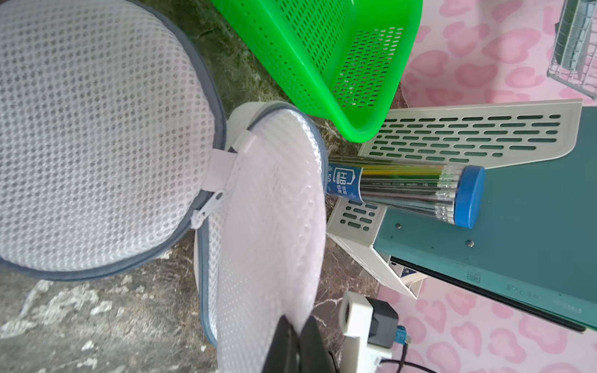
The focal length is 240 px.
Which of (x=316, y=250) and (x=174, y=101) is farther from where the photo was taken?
(x=174, y=101)

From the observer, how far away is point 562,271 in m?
0.241

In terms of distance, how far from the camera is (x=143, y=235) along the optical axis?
0.149 metres

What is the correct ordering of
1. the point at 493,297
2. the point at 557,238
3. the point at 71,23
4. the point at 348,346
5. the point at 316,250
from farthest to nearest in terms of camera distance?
1. the point at 493,297
2. the point at 557,238
3. the point at 348,346
4. the point at 71,23
5. the point at 316,250

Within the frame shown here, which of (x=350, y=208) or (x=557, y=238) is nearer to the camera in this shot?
(x=557, y=238)

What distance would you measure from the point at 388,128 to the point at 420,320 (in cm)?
49.6

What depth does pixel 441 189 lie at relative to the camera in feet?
0.913

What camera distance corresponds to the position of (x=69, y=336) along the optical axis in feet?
0.643

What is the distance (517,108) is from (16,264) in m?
0.537

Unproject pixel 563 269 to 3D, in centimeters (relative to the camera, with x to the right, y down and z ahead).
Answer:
(26.1, 7.6, 24.1)

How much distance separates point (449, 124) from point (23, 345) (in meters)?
0.538

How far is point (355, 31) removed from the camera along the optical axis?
38.1 centimetres

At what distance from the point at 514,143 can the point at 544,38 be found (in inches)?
8.61

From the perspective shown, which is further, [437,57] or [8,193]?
[437,57]

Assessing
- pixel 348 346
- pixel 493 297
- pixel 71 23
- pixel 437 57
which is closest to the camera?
pixel 71 23

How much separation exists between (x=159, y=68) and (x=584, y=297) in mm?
384

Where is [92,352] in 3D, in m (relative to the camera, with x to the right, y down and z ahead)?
(-0.179, 0.135, 0.208)

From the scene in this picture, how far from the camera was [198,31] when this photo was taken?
9.21 inches

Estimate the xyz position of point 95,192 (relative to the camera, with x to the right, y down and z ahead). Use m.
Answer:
(-0.119, 0.003, 0.142)

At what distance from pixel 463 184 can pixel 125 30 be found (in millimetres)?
313

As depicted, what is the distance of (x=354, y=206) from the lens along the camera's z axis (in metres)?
0.414

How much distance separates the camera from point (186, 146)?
0.146 metres

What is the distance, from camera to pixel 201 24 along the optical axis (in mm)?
235
